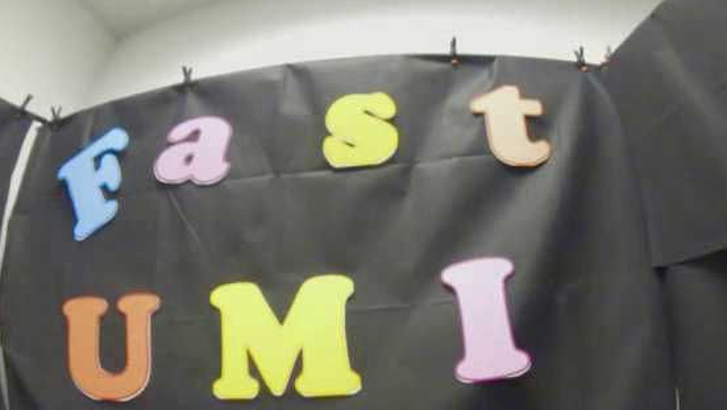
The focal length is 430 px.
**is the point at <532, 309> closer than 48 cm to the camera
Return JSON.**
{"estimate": false}

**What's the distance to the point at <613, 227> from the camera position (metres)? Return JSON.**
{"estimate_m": 0.885}

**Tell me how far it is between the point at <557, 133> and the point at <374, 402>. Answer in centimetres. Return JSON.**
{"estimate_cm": 88.8}

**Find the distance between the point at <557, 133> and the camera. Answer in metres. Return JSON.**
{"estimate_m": 1.023}

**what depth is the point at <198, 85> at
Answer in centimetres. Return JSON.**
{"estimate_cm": 122.5}

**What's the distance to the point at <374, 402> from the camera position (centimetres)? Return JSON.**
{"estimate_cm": 81.2}

